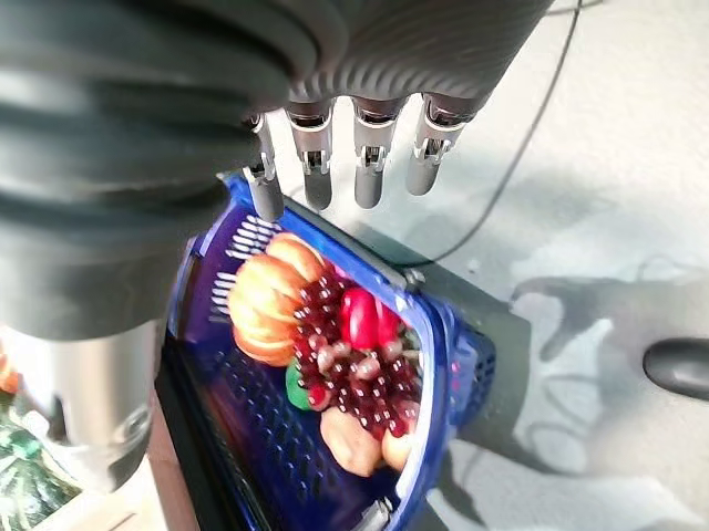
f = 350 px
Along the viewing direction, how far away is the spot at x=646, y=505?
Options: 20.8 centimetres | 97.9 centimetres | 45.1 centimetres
45.1 centimetres
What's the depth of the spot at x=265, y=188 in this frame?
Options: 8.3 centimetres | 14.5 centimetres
14.5 centimetres
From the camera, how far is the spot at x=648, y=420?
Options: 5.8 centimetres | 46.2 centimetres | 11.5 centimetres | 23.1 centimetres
46.2 centimetres
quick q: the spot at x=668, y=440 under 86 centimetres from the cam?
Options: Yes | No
Yes
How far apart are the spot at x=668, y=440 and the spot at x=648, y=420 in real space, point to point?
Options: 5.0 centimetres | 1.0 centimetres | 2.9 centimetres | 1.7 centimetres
2.9 centimetres
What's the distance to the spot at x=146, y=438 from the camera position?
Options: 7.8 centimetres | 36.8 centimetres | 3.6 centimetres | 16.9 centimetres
7.8 centimetres
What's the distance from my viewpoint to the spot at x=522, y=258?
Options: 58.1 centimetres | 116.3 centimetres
58.1 centimetres
